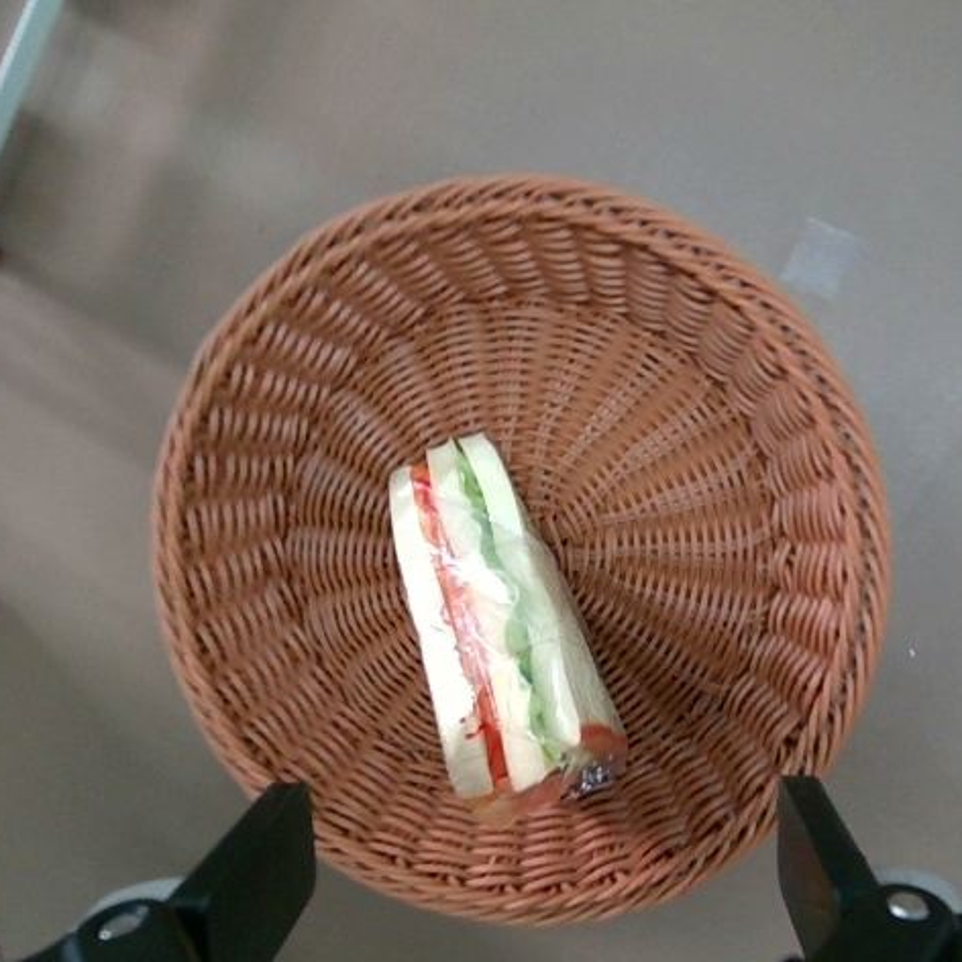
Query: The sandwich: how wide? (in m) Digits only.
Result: 0.057
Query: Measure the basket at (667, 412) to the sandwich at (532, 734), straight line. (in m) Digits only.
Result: 0.152
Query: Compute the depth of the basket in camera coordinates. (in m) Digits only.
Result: 0.337
